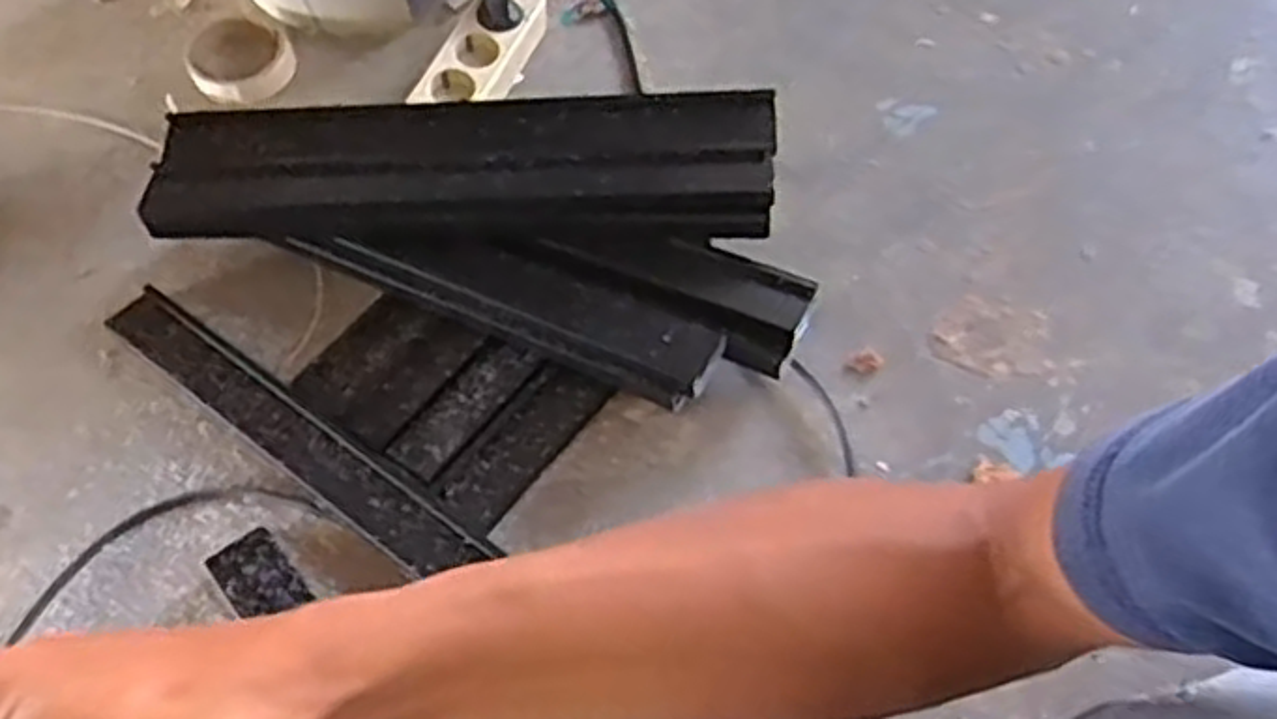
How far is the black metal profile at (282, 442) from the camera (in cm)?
79.2
